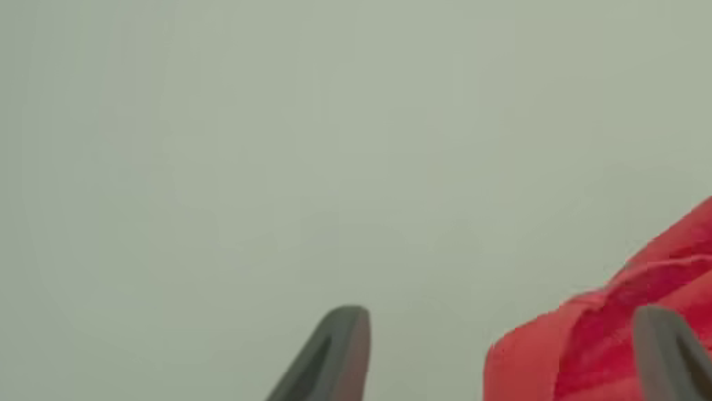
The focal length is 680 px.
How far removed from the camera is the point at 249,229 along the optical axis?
1.748ft

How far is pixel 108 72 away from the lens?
46.2cm

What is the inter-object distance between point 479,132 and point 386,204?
0.096m

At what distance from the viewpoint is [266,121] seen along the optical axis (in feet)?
1.649

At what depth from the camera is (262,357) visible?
0.584 metres

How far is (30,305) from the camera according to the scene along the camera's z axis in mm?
512

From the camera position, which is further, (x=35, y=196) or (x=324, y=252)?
(x=324, y=252)

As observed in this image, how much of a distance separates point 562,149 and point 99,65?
0.359 metres

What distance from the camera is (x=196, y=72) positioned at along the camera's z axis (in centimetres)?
47.6

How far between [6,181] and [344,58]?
0.743ft

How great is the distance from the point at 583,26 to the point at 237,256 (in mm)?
327

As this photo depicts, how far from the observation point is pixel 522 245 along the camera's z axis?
616 mm

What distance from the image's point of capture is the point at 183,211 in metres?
0.514

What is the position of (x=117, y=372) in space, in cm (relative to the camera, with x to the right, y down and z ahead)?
(-17.5, 13.1, 55.2)

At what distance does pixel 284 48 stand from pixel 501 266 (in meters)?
0.279

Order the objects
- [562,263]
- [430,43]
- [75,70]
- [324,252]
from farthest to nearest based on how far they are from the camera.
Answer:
1. [562,263]
2. [324,252]
3. [430,43]
4. [75,70]

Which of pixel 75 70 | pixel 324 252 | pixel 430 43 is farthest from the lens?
pixel 324 252

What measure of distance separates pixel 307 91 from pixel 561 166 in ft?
0.775

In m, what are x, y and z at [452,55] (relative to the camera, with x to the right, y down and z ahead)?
(0.073, -0.109, 0.518)

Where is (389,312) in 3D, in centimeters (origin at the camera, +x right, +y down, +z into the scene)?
(2.9, 9.9, 60.1)

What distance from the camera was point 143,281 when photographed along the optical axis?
52.8cm

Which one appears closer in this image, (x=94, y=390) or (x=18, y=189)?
(x=18, y=189)

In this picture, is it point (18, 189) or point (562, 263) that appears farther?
point (562, 263)
